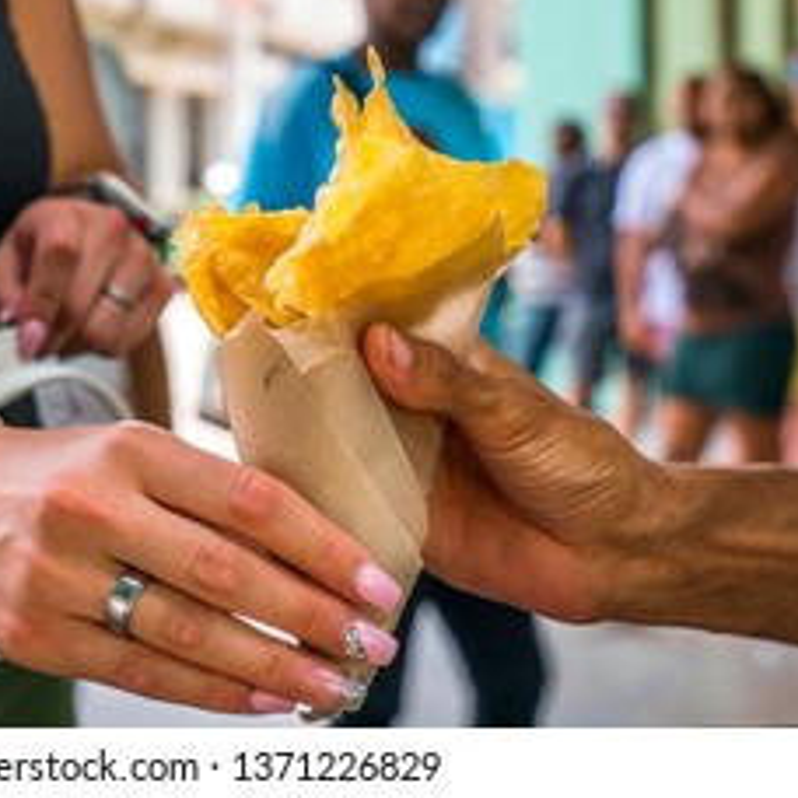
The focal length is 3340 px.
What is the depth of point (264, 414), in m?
1.254
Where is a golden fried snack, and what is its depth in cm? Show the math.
Location: (344, 285)
Endpoints: (344, 670), (372, 54)
Size in the image = sqrt((372 - 344)^2 + (670 - 54)^2) = 617 px
Actual size: about 23.2 cm
Distance = focal length * actual size / size in the image = 3340 * 23.2 / 617 = 125.6 cm
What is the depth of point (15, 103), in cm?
170.8
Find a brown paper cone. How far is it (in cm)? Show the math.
Location: (348, 414)
Endpoints: (344, 670), (484, 236)
Size in the image = sqrt((484 - 344)^2 + (670 - 236)^2) = 456 px
Actual size: about 17.2 cm
Distance = focal length * actual size / size in the image = 3340 * 17.2 / 456 = 126.0 cm
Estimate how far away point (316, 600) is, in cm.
119.8
